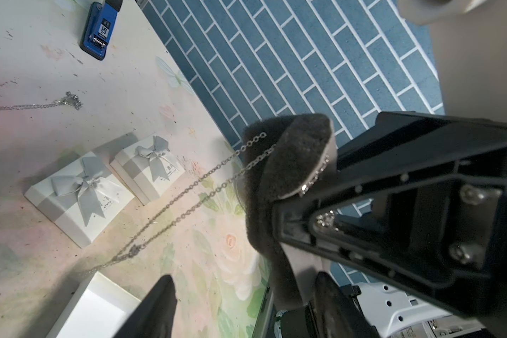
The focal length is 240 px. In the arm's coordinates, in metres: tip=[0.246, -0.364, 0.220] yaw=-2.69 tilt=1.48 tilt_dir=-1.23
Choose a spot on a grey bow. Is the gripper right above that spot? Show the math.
Grey bow: pixel (66, 185)
Going straight down, the gripper lands at: (244, 276)
Error right in the picture ≈ -0.060 m
Error up in the picture ≈ 0.121 m
Picture right, in the arm's axes = (cos(yaw), sin(yaw)) = (cos(-2.69), sin(-2.69)) = (-0.900, -0.436)
Picture up, in the arm's axes = (-sin(yaw), cos(yaw)) = (0.436, -0.900)
Move = error right × picture right + error up × picture up = -0.060 × (-0.900, -0.436) + 0.121 × (0.436, -0.900) = (0.107, -0.083) m
New position = tip + move = (0.246, -0.364) + (0.107, -0.083) = (0.353, -0.447) m
Length of the move = √(0.107² + (-0.083)²) = 0.135 m
Lined up (within 0.02 m)? 0.135 ≥ 0.02, so no
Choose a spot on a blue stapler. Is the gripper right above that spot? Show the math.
Blue stapler: pixel (101, 18)
Going straight down, the gripper lands at: (244, 276)
Error right in the picture ≈ -0.170 m
Error up in the picture ≈ 0.373 m
Picture right, in the arm's axes = (cos(yaw), sin(yaw)) = (cos(-2.69), sin(-2.69)) = (-0.900, -0.436)
Picture up, in the arm's axes = (-sin(yaw), cos(yaw)) = (0.436, -0.900)
Move = error right × picture right + error up × picture up = -0.170 × (-0.900, -0.436) + 0.373 × (0.436, -0.900) = (0.316, -0.262) m
New position = tip + move = (0.246, -0.364) + (0.316, -0.262) = (0.562, -0.626) m
Length of the move = √(0.316² + (-0.262)²) = 0.410 m
Lined up (within 0.02 m)? 0.410 ≥ 0.02, so no
